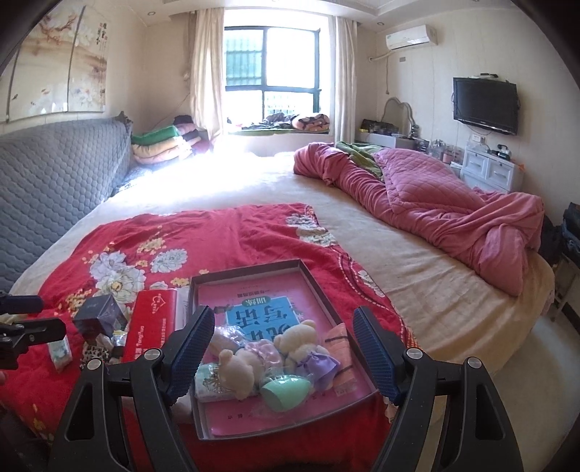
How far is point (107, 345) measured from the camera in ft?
0.826

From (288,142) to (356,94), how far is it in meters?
1.239

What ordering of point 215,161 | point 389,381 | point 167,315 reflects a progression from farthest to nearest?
point 215,161 → point 167,315 → point 389,381

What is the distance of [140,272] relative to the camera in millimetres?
465

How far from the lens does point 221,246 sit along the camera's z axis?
0.566 metres

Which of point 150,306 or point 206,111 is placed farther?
point 206,111

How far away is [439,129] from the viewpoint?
6.108 ft

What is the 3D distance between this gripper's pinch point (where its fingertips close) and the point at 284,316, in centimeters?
24.9

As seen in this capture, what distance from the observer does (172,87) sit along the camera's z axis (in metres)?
2.022

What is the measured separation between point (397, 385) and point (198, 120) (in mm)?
2932

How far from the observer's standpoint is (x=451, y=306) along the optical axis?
0.356 metres

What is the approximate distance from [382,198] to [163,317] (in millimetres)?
745

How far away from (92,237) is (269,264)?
666 mm

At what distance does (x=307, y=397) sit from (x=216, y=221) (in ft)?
1.922

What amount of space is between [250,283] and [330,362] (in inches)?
9.21

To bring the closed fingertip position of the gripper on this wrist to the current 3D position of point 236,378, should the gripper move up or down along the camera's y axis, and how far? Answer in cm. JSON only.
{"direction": "down", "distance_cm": 10.5}

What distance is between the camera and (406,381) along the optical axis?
0.064 m

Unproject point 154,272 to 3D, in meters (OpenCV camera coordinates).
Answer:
(-0.310, 0.056, 0.466)

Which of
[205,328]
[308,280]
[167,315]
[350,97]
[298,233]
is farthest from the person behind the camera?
[350,97]

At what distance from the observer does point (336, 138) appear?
2800mm

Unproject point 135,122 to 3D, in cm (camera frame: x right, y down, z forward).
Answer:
(-173.9, -145.3, 184.2)

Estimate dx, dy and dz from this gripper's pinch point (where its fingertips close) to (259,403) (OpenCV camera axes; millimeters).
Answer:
(-34, 156, 102)

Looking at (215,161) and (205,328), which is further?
(215,161)

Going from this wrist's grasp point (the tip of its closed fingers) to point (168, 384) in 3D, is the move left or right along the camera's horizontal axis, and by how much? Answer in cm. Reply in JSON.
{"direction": "left", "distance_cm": 4.4}

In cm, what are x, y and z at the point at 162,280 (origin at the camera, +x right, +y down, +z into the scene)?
(-27.1, 7.1, 43.7)

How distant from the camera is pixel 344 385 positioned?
0.772ft

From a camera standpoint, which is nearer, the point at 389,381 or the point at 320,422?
the point at 389,381
